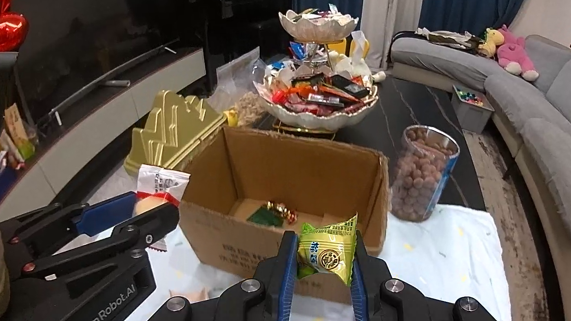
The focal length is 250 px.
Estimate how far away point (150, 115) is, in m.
0.34
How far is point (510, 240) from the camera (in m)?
0.84
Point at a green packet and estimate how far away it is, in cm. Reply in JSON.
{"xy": [325, 249], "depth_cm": 10.4}
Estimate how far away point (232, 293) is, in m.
0.07
